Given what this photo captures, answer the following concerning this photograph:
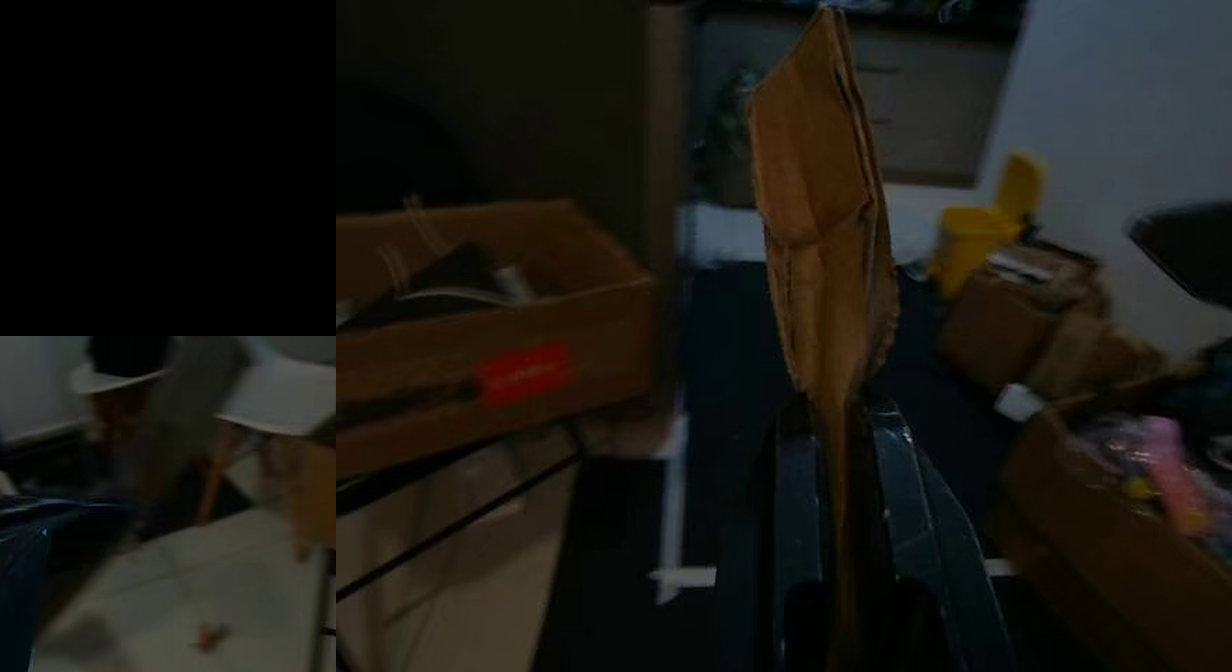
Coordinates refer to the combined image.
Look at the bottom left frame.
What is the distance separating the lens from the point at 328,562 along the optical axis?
0.903 metres

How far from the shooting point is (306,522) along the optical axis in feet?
2.872

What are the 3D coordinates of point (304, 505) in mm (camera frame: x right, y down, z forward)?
(215, 1, 862)

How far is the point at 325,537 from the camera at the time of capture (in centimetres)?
86.0

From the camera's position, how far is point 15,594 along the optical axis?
89 millimetres

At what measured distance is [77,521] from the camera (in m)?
0.157

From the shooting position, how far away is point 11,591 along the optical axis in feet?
0.288

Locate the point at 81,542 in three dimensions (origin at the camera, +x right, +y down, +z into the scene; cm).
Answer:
(-2.5, 1.1, 16.0)

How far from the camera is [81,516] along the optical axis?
15.6 centimetres

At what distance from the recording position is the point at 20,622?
0.302 ft

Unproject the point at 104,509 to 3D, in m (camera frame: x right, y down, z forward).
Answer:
(-0.018, 0.001, 0.156)

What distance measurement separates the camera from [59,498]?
0.157m
